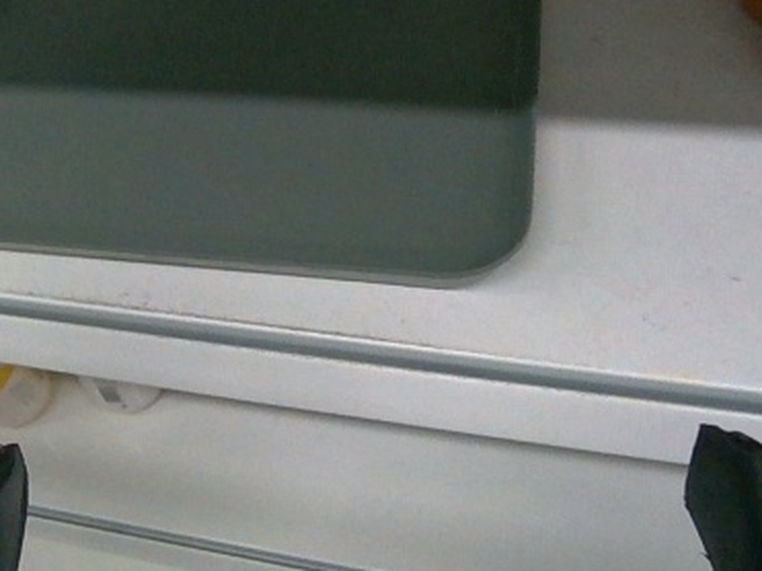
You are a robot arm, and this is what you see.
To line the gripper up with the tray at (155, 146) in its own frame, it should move 3 inches left and 3 inches down.
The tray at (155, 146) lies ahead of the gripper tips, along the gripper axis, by 12 inches.
